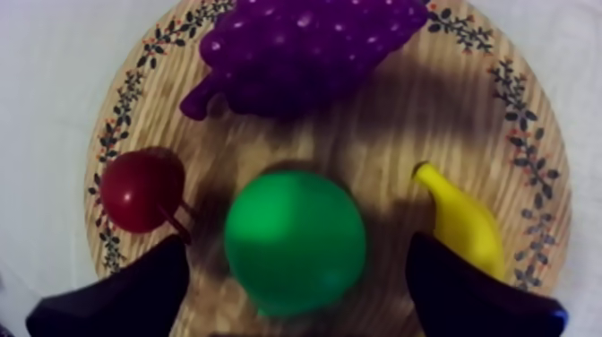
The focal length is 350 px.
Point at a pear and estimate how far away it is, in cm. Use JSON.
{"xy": [295, 235], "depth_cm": 13.4}
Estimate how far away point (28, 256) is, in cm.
23.8
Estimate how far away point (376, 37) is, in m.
0.149
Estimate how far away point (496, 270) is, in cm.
14.0
